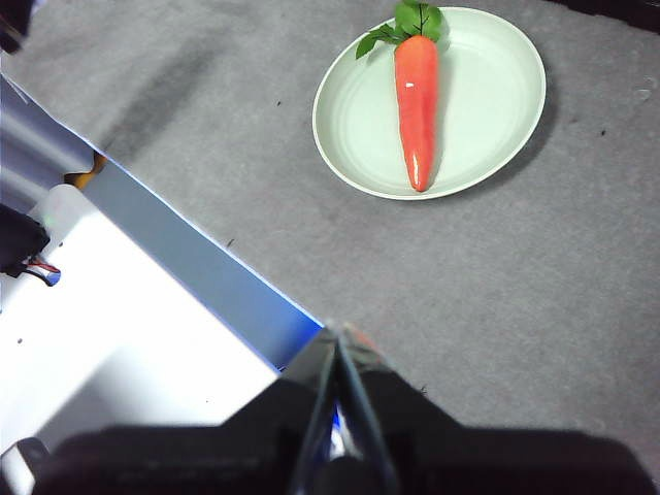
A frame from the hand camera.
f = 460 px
<question>Check whether the camera can see a green plate.</question>
<answer>yes</answer>
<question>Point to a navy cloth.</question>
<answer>This photo doesn't show any navy cloth.</answer>
<question>Where in the image do you see the carrot, and how far from the camera (in millimetres)?</question>
<answer>418,109, 386mm</answer>
<question>What's the camera's distance to pixel 632,407? In millimetres, please. Tell me briefly.</question>
<answer>Looks like 295mm.</answer>
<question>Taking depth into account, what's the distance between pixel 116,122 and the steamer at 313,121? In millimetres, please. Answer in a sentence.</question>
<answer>I can't see the steamer here.</answer>
<question>Depth estimate for pixel 355,410, please. In millimetres, please. Tell me briefly.</question>
<answer>About 96mm from the camera.</answer>
